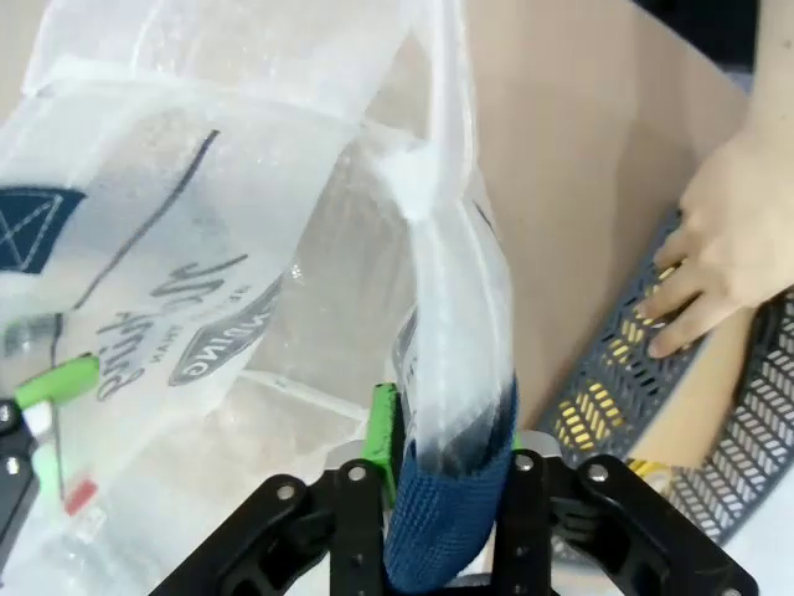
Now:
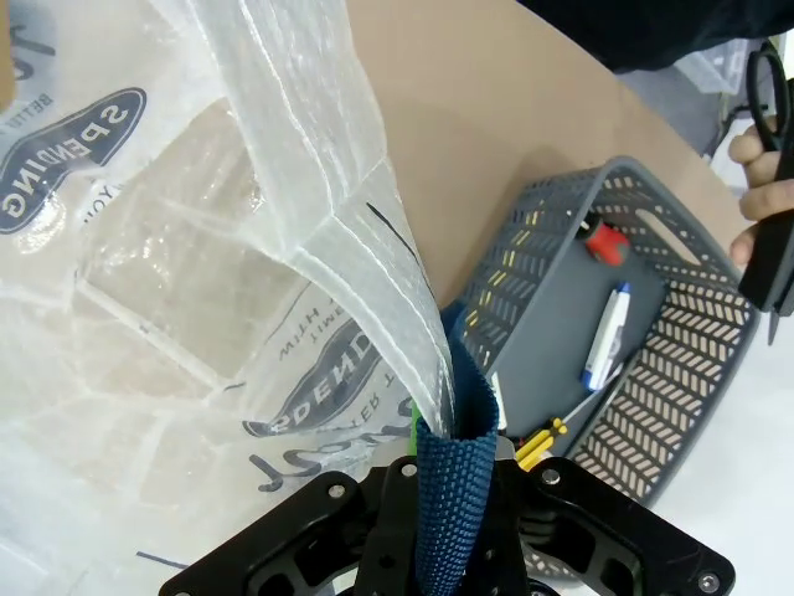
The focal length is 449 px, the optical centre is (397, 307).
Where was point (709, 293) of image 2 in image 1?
out of view
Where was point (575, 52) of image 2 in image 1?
[704, 69]
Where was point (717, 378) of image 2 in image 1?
out of view
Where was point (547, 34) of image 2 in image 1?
[677, 50]
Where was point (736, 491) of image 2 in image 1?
out of view
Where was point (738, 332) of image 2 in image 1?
out of view
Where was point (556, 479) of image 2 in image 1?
on the gripper
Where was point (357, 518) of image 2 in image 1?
on the gripper
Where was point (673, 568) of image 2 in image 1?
on the gripper
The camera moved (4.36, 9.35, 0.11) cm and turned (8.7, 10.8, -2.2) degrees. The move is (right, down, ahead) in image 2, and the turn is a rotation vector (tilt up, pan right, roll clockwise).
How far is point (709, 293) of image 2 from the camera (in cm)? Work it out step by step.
In image 1: out of view, so can't triangulate
Depth ≈ 35.7 cm
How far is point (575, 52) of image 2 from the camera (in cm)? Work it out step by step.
In image 1: (704, 69)
Lens distortion: too large to triangulate
Depth ≈ 35.7 cm
